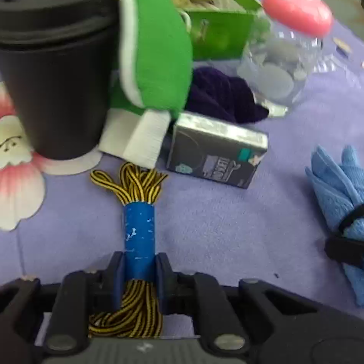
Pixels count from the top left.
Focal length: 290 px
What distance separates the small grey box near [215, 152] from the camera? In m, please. That's 0.188 meters.
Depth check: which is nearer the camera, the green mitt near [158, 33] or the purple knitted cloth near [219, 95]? The green mitt is closer.
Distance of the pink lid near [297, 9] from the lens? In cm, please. Roughly 17.2 centimeters.
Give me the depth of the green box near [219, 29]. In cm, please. The green box near [219, 29] sits about 26.9 centimeters away.
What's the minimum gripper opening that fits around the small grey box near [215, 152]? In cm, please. About 6.3 centimeters, judging by the image.
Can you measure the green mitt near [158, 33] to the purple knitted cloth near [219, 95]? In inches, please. Approximately 3.2 inches.
